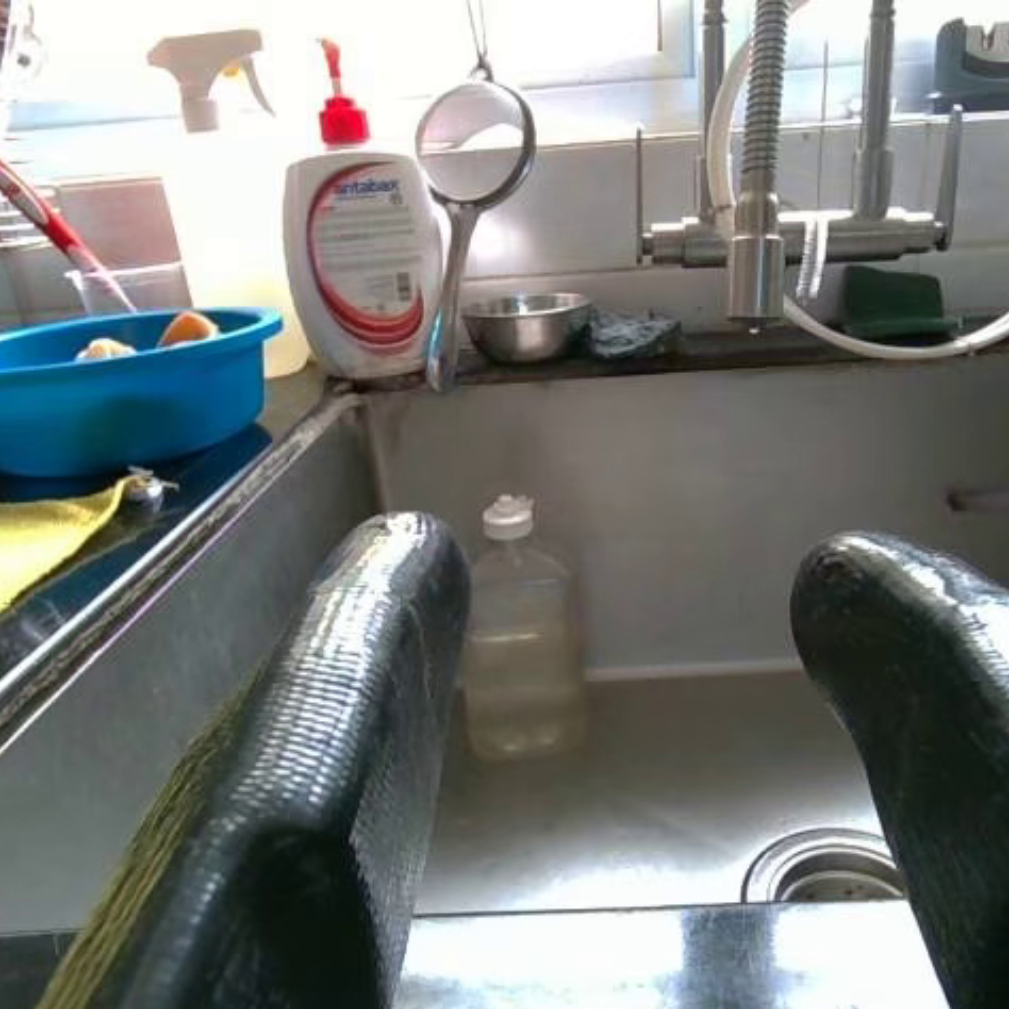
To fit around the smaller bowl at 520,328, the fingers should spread 7.6 cm.
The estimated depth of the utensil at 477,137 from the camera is 53.7 cm.
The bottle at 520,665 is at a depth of 52.9 cm.
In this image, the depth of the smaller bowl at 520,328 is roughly 52.6 cm.
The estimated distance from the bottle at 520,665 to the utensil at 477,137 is 33.0 cm.
